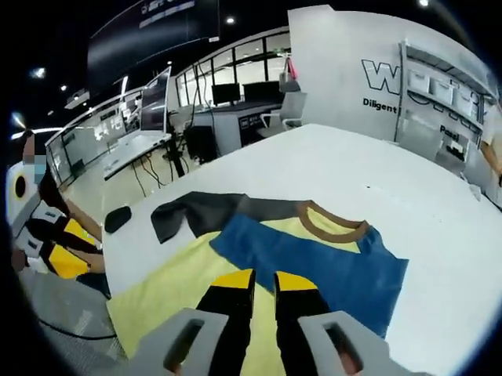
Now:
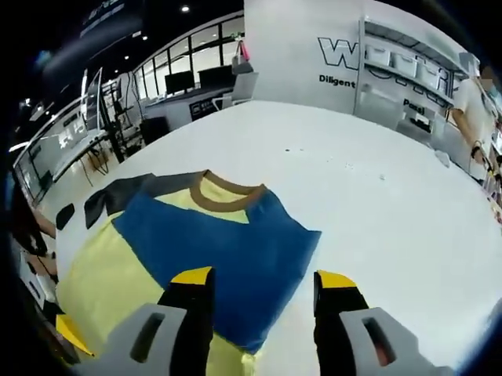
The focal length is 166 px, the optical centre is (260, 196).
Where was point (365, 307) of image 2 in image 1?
on the gripper
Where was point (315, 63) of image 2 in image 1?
[360, 86]
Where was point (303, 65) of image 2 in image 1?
[349, 88]
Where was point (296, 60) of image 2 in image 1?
[343, 82]
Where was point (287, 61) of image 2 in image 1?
[334, 82]
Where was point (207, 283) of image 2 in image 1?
on the gripper
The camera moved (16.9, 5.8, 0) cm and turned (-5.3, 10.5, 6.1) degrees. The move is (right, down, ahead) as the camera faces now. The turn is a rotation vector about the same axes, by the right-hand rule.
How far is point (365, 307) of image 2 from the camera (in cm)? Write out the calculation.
In image 1: it moves with the camera, so can't triangulate
Depth ≈ 5.4 cm
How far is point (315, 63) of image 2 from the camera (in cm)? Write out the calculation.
In image 1: (360, 86)
Lens distortion: too large to triangulate
Depth ≈ 171.8 cm
